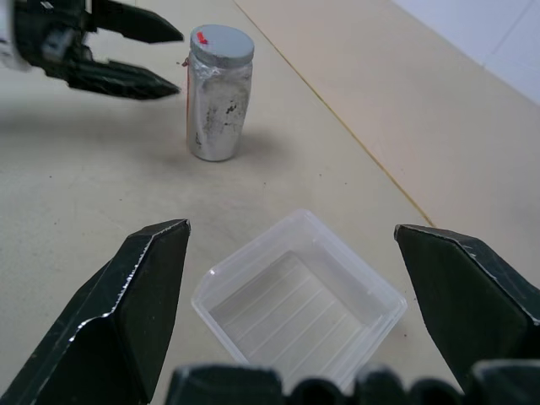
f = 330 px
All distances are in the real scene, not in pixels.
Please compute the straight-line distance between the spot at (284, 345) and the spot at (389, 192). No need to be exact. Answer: approx. 20 centimeters
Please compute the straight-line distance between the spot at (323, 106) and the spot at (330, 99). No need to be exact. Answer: approx. 2 centimeters
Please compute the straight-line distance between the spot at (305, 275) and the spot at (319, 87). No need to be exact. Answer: approx. 29 centimeters
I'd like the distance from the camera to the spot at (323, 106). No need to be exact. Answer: approx. 44 centimeters
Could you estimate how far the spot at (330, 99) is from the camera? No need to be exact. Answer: approx. 45 centimeters
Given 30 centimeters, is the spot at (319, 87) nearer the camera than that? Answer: no
